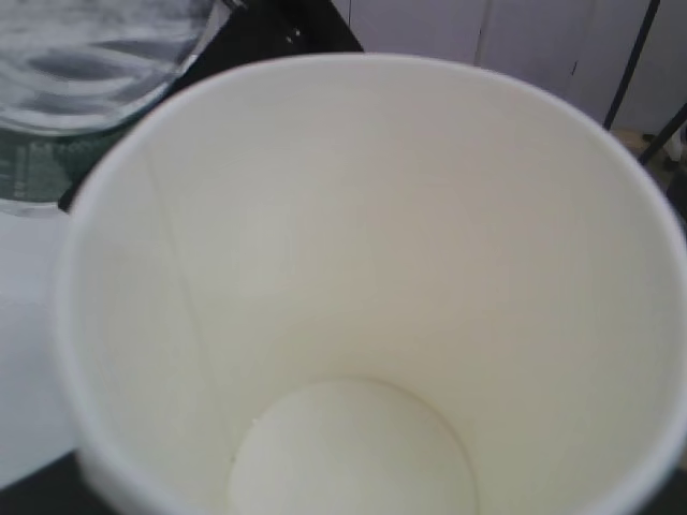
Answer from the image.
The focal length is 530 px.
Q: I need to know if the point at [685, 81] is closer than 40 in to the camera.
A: no
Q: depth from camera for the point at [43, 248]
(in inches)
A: 12.7 in
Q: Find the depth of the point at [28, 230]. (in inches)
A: 13.2 in
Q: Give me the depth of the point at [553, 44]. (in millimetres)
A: 1743 mm
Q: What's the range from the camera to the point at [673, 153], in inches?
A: 79.7 in
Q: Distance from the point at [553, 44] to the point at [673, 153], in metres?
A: 0.706 m
